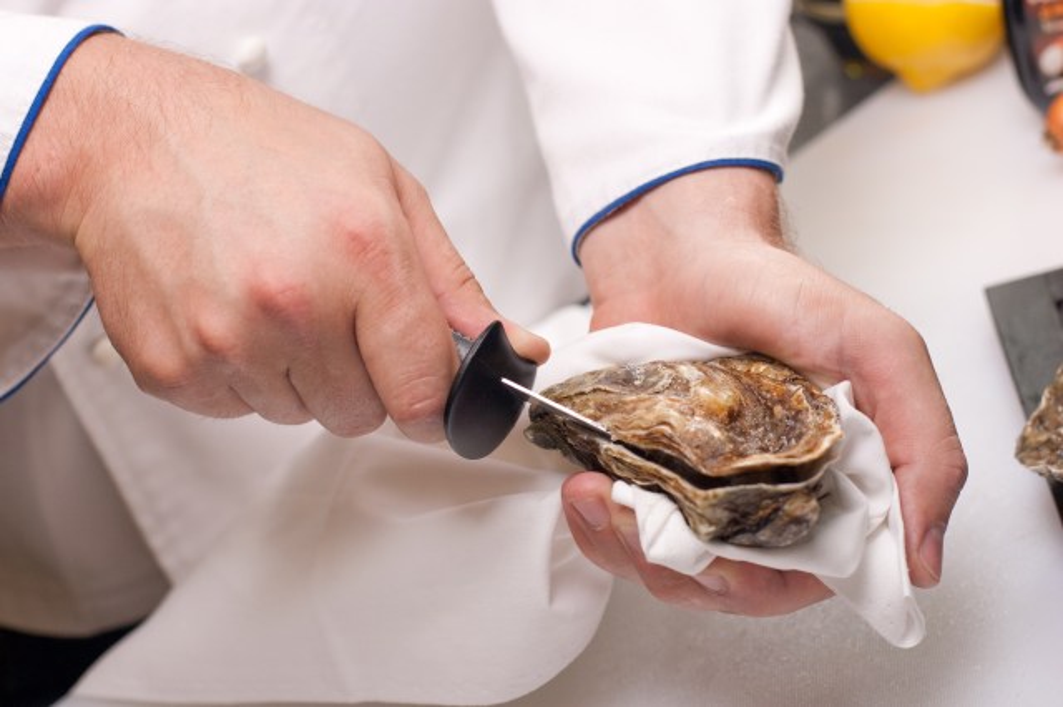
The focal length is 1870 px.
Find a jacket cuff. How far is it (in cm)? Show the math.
Pixel: (663, 181)
Opposite edges: (572, 239), (779, 165)
Span in the image = √((779 − 572)² + (239 − 165)²) = 220 px
Real span ≈ 8.8 cm
Distance = focal length × real span / span in the image = 1870 × 8.8 / 220 = 74.8 cm
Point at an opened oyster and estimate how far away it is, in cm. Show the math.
Pixel: (705, 442)
Opposite edges: (532, 405), (821, 468)
Span in the image = √((821 − 532)² + (468 − 405)²) = 296 px
Real span ≈ 9.6 cm
Distance = focal length × real span / span in the image = 1870 × 9.6 / 296 = 60.6 cm
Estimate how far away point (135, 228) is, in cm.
60.3
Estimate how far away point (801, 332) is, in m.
0.66
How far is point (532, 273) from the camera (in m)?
0.87
